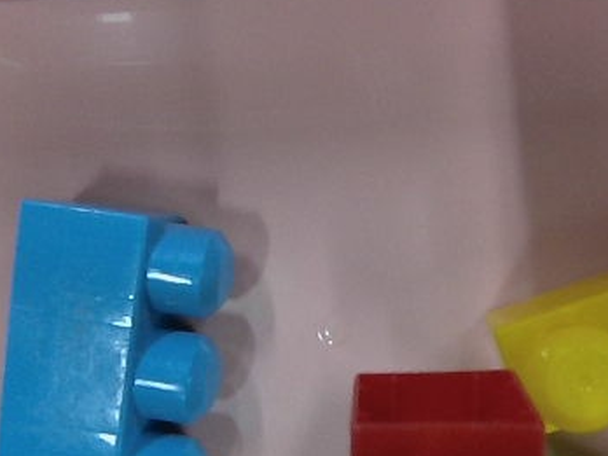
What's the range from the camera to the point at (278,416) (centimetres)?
About 26.3 centimetres
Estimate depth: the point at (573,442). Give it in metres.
About 0.248 metres
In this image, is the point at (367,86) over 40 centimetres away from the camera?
No
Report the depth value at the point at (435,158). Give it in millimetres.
About 253 millimetres
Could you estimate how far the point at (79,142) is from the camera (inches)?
About 10.7 inches
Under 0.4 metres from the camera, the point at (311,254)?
Yes
